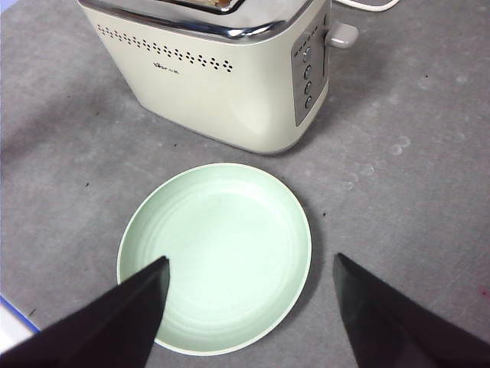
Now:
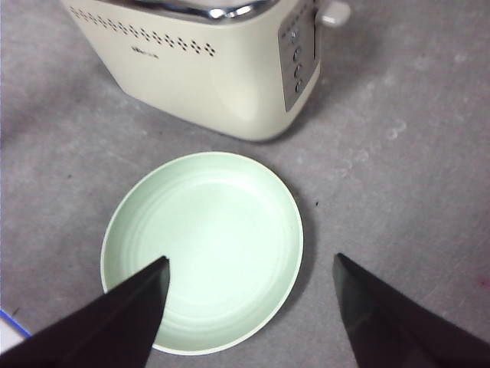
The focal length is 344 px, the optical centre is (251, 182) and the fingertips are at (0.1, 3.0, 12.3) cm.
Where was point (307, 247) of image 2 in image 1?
[314, 255]
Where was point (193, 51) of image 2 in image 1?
[211, 67]
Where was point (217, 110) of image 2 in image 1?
[229, 123]
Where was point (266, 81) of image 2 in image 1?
[277, 97]
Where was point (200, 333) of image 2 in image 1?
[210, 335]
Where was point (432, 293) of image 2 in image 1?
[436, 301]
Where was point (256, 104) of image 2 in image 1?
[267, 119]
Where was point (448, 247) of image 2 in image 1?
[450, 258]
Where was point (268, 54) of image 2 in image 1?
[281, 71]
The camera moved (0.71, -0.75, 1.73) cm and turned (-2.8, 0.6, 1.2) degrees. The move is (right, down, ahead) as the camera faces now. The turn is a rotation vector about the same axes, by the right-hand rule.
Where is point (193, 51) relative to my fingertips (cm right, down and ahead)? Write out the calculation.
In image 1: (211, 67)
Lens distortion: small
With the camera's turn undone = (211, 67) rotated by (2.8, -0.6, -1.2) degrees = (204, 49)
Parallax in x = 204 - 193 = 11 px
Pixels from centre = 204 - 251 = -47 px
Depth = (focal length * move right - pixels from centre * move ahead) / parallax = (344 * 0.71 - (-47) * 1.73) / 11 = (244.24 - (-81.31)) / 11 = 325.55 / 11 = 29.6 cm
Right of the camera = (x - centre x) * depth / focal length = (193 - 251) * 29.6 / 344 = -5.0 cm
Down from the camera = (y - centre y) * depth / focal length = (51 - 182) * 29.6 / 344 = -11.3 cm
From the fingertips = (right, down, depth) - fingertips = (-5.0, -11.3, 29.6) - (0.1, 3.0, 12.3) = (-5.1, -14.3, 17.3) cm
If I closed now, would that point be between the fingertips? no
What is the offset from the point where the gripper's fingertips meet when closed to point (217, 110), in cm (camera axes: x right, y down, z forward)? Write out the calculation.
In image 1: (229, 123)
Lens distortion: small
With the camera's turn undone = (229, 123) rotated by (2.8, -0.6, -1.2) degrees = (224, 106)
Parallax in x = 224 - 217 = 7 px, too small to triangulate
Depth ~ 35.8 cm
Right of the camera = (x - centre x) * depth / focal length = (217 - 251) * 35.8 / 344 = -3.5 cm
Down from the camera = (y - centre y) * depth / focal length = (110 - 182) * 35.8 / 344 = -7.5 cm
From the fingertips = (right, down, depth) - fingertips = (-3.5, -7.5, 35.8) - (0.1, 3.0, 12.3) = (-3.6, -10.5, 23.5) cm
If I closed now, would that point be between the fingertips? no
